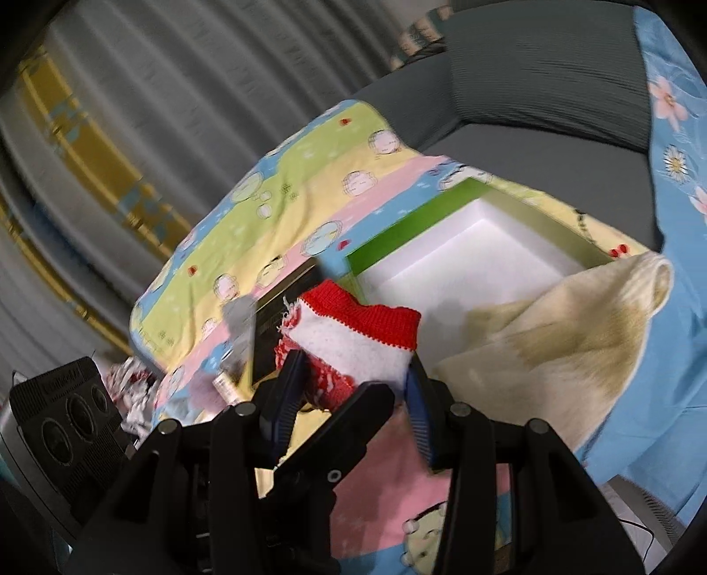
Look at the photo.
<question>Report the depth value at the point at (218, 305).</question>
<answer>26.5 in.</answer>
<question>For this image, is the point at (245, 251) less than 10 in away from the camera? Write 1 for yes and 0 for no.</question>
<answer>0</answer>
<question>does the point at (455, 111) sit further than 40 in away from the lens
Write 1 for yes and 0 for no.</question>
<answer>0</answer>
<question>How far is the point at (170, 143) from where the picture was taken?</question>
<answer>29.9 in.</answer>
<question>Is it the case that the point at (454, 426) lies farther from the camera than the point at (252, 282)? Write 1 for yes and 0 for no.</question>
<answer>0</answer>
